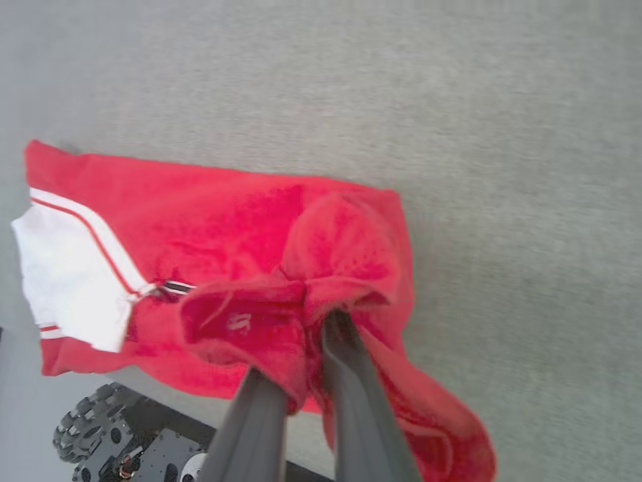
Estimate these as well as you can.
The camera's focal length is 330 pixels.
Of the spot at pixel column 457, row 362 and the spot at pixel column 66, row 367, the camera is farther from the spot at pixel column 66, row 367.
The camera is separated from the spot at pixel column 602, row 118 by 15.4 cm.
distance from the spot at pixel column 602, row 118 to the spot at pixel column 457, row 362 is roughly 13.4 cm
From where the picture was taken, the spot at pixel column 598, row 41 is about 15.8 cm away.
